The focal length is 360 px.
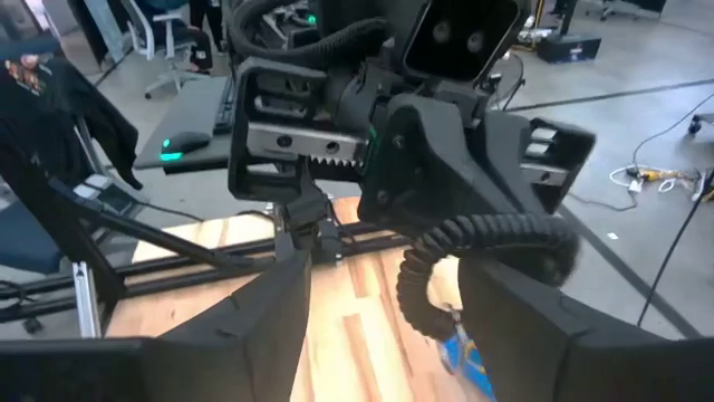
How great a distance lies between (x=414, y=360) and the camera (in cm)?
54.5

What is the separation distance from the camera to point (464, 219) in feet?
0.341

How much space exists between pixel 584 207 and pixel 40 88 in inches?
104.79

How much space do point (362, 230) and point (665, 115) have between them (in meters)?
3.370

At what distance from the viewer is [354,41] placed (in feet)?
0.623

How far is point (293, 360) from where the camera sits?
8.7cm

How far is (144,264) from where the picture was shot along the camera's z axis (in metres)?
0.699

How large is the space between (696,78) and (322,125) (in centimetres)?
472.8

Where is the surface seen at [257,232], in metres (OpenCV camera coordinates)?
(-0.206, 0.063, 0.775)

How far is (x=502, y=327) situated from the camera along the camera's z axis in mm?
81

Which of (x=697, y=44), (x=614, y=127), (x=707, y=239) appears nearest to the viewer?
(x=707, y=239)

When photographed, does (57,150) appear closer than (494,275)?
No

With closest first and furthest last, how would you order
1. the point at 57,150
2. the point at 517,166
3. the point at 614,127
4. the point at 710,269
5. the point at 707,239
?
the point at 517,166
the point at 57,150
the point at 710,269
the point at 707,239
the point at 614,127

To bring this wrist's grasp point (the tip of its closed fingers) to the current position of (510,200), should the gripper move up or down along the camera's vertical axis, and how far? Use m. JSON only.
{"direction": "up", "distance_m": 0.020}

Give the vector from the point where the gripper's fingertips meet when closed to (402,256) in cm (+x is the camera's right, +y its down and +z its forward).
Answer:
(8.4, 8.5, 60.0)

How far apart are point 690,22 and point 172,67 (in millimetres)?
6357

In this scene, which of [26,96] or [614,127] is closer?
[26,96]

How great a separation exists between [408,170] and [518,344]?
8.6 centimetres

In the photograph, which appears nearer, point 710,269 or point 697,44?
point 710,269

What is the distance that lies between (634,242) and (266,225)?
194.9cm

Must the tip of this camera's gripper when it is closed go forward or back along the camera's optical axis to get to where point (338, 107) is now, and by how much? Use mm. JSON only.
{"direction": "forward", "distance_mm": 52}

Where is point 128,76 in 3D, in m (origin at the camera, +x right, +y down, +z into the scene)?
(-2.571, -1.451, 4.102)

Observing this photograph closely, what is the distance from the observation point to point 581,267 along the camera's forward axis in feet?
5.699

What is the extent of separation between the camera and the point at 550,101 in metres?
3.193

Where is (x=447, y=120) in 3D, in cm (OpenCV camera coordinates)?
(3.7, -3.3, 14.3)

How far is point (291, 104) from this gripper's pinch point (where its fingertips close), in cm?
8.2

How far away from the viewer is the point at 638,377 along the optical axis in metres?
0.048
